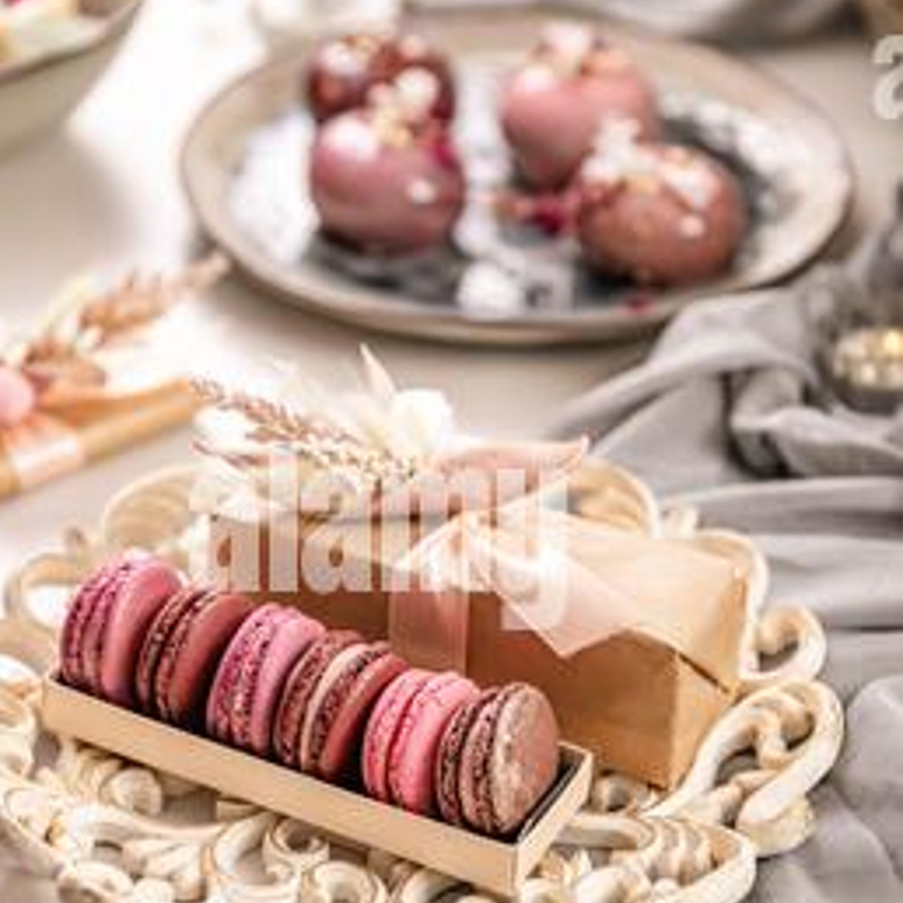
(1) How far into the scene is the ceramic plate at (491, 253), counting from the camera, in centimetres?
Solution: 177.6 cm
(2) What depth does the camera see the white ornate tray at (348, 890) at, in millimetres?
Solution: 1362 mm
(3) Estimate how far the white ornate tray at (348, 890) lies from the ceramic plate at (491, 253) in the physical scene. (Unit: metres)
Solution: 0.483 m
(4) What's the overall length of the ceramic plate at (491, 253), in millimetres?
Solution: 287 mm
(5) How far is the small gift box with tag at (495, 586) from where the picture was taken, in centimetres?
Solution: 139.8 cm
